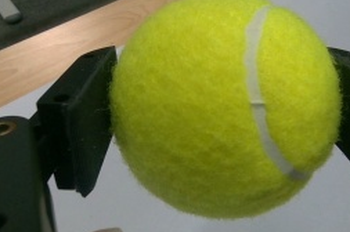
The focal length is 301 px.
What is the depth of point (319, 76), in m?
0.082
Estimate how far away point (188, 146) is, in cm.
7.7
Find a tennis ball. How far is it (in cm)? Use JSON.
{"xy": [224, 103], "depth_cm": 7.4}
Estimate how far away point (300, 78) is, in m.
0.078
